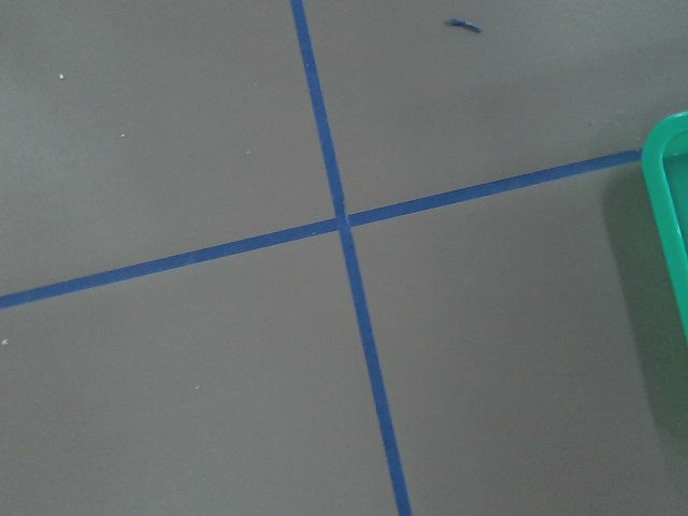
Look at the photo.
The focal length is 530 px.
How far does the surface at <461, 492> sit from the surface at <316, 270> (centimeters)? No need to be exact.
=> 21
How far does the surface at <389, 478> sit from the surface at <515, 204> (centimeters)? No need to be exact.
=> 24
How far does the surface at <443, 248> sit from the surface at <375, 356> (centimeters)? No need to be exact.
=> 10
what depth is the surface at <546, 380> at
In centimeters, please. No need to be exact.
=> 42
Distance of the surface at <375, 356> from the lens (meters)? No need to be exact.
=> 0.42
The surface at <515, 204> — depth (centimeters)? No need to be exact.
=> 43
